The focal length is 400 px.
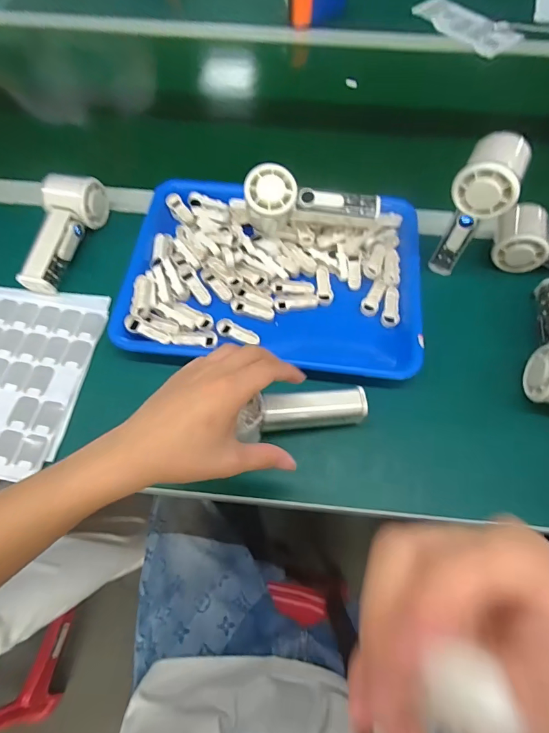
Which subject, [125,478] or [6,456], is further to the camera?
[6,456]

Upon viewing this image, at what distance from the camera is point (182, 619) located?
0.48m

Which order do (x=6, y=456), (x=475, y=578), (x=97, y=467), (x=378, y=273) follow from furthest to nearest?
(x=378, y=273), (x=6, y=456), (x=97, y=467), (x=475, y=578)

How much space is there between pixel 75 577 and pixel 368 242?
667 millimetres

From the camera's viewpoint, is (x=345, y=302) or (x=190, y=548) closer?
(x=345, y=302)

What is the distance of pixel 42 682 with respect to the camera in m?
0.81

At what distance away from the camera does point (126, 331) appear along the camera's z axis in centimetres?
43.1

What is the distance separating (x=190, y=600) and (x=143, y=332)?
33.5 centimetres

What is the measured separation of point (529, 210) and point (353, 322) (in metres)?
0.25

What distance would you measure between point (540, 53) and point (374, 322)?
0.65 metres

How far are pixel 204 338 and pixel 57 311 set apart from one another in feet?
0.58

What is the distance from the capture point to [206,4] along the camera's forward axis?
829 millimetres

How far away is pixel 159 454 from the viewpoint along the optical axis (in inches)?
10.18

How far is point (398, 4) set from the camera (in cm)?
73.8

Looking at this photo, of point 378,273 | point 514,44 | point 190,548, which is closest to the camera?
point 378,273

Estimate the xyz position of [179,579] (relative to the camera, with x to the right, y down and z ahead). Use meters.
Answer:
(-0.122, 0.272, 0.508)

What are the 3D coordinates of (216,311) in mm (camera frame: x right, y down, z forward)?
(-67, -63, 458)

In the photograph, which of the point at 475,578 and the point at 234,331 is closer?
the point at 475,578

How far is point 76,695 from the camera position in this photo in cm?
91.4

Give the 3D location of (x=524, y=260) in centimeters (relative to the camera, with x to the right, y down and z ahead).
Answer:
(29.0, -12.4, 46.2)

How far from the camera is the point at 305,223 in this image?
1.590 feet

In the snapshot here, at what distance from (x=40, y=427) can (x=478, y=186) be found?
486 mm

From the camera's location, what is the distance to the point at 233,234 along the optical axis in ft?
1.57
